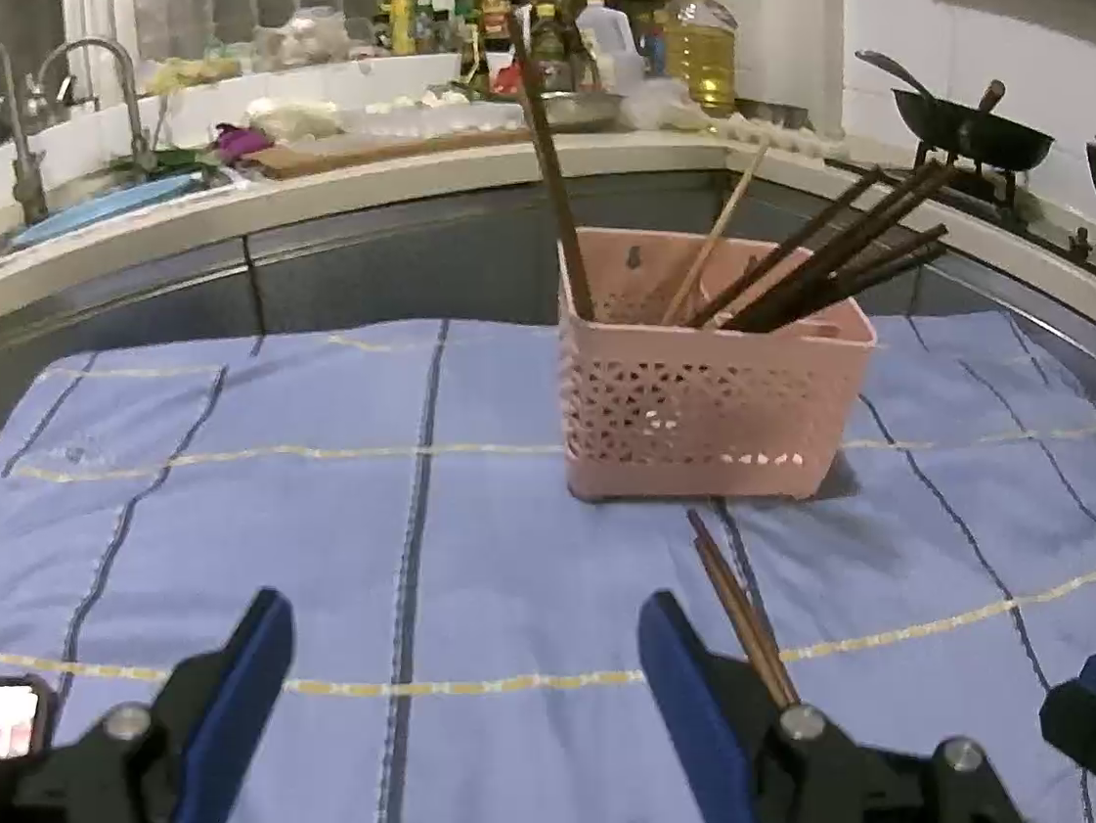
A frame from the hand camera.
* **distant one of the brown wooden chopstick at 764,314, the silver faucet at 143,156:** the silver faucet
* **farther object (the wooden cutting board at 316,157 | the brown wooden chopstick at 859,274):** the wooden cutting board
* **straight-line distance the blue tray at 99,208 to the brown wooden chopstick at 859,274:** 85.3 centimeters
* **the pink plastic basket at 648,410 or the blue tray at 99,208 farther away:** the blue tray
